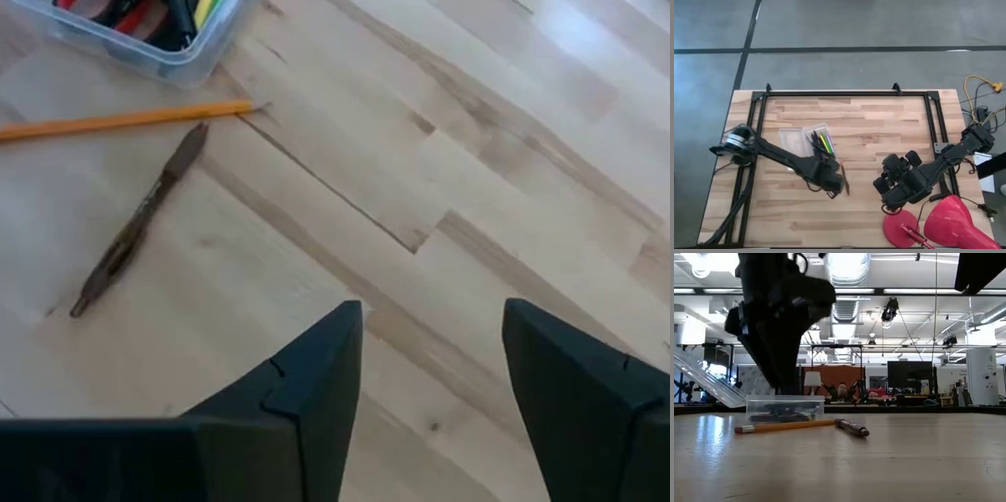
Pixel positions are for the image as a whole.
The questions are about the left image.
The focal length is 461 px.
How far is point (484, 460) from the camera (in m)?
0.277
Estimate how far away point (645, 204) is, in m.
0.346
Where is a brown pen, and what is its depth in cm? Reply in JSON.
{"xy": [138, 222], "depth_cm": 28.3}
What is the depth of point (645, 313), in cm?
32.0
